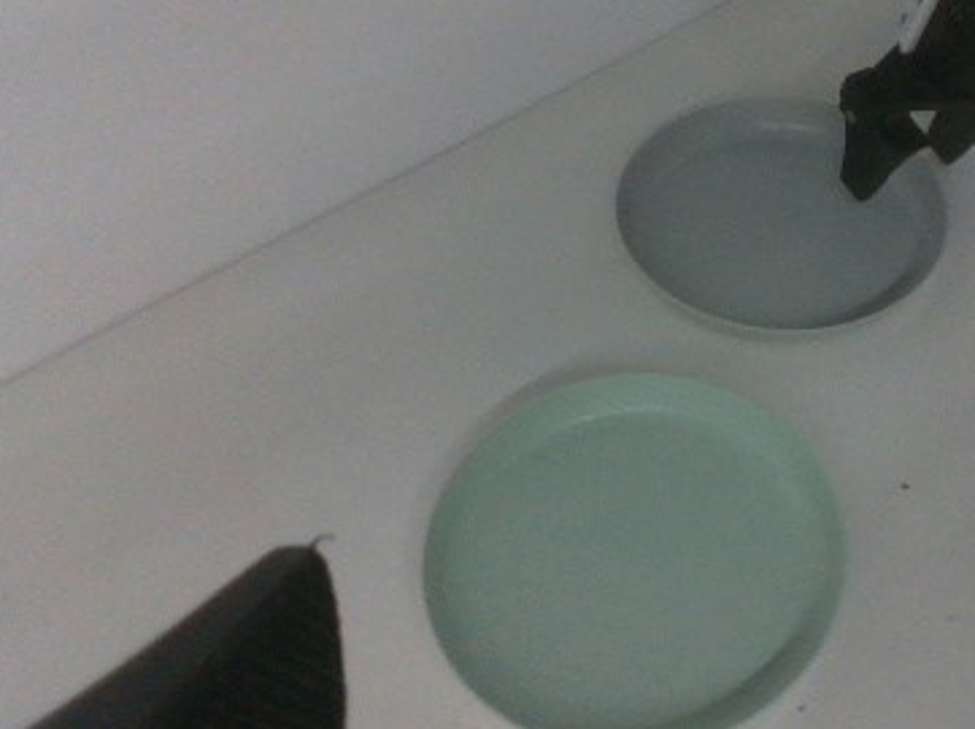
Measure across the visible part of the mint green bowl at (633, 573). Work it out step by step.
True span ~ 18.8 cm
Edge pixels: (425, 562), (841, 562)
Span in pixels = 841 - 425 = 416 px
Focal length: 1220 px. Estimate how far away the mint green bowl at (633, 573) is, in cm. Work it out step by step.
Depth = focal length * true span / span in pixels = 1220 * 18.8 / 416 = 55.1 cm
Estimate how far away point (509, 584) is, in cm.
55.8
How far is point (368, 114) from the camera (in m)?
0.707
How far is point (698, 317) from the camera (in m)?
0.670
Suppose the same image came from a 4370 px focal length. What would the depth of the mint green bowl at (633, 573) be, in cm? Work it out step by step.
Depth = focal length * true span / span in pixels = 4370 * 18.8 / 416 = 197.5 cm
